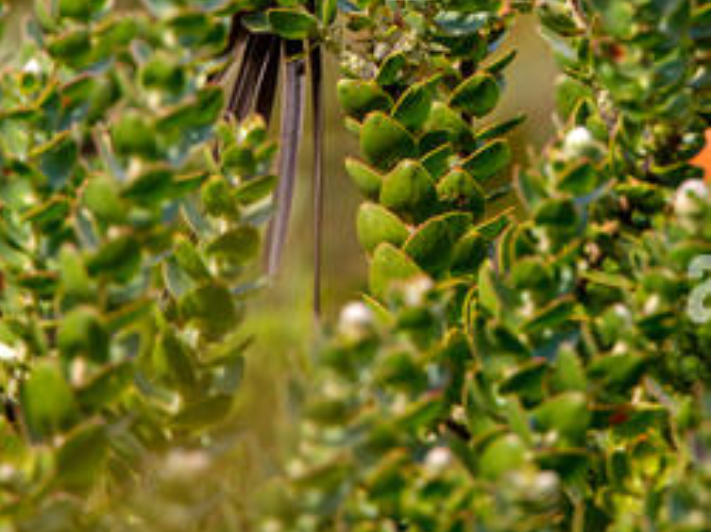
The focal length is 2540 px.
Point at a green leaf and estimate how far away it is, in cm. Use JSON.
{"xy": [46, 400], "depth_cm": 112.9}
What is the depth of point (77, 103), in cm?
119.4
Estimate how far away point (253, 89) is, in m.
1.319
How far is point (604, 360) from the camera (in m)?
1.147
